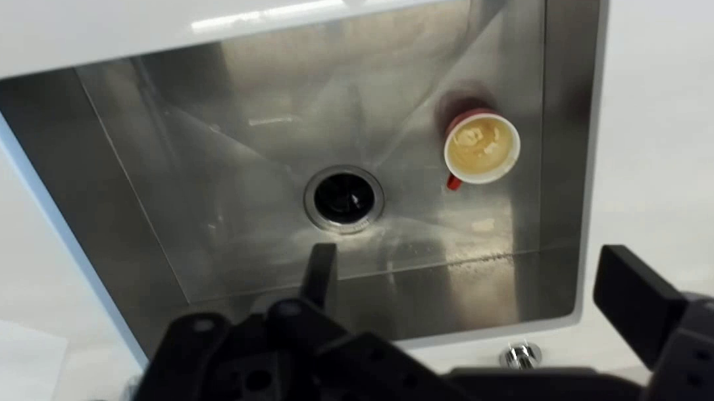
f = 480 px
Prompt: Give me the depth of the red cup. If something is missing from the image, reply "absent".
Response: 61.8 cm

Prompt: Is there a drain in this image? (Y/N)
Response: Y

Prompt: Say which is more distant from the camera: the point at (x=705, y=219) or the point at (x=432, y=246).
Response: The point at (x=432, y=246)

